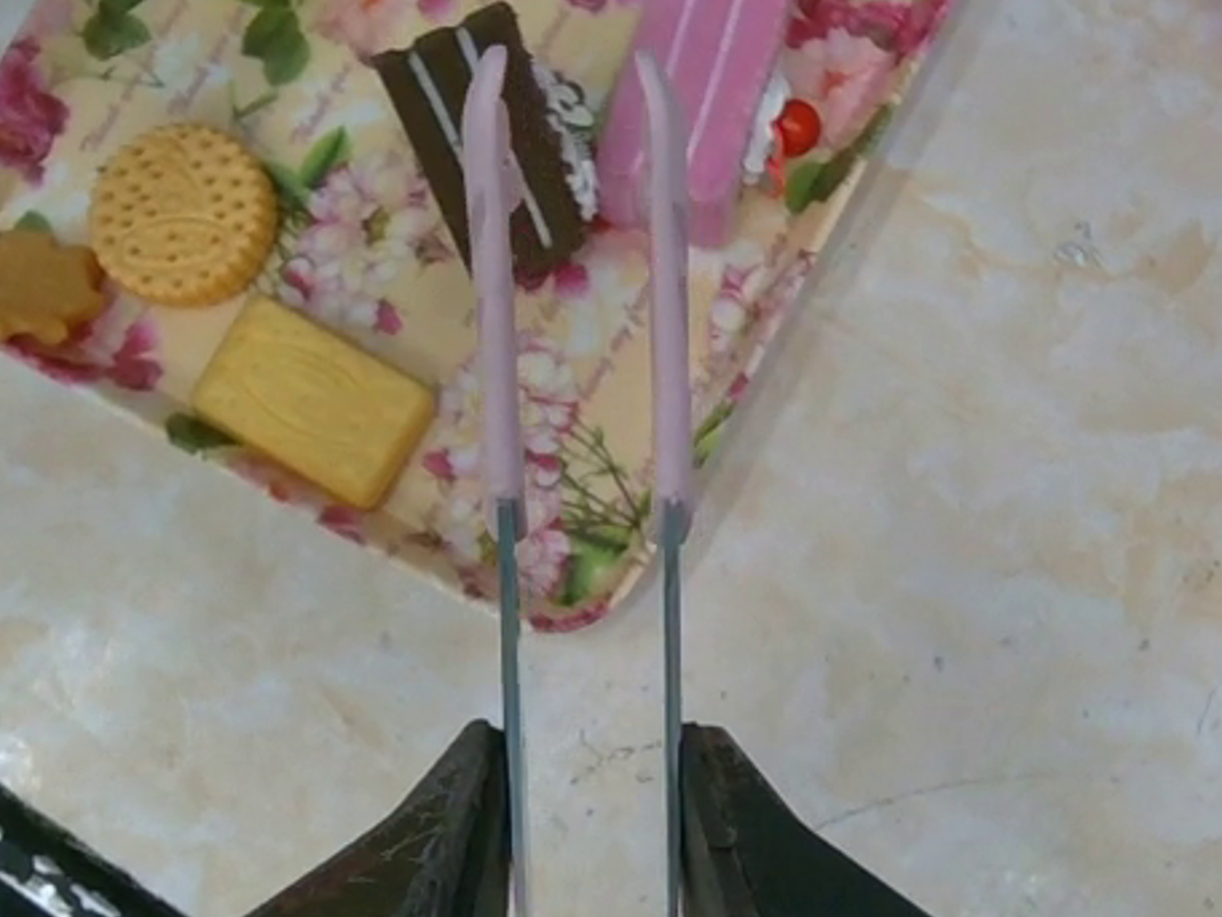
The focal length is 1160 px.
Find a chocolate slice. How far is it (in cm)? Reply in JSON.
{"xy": [424, 68], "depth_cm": 23.5}
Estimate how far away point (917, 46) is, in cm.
28.7
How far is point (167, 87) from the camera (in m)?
0.31
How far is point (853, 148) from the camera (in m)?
0.29
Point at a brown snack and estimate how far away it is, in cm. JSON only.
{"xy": [180, 199], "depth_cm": 29.5}
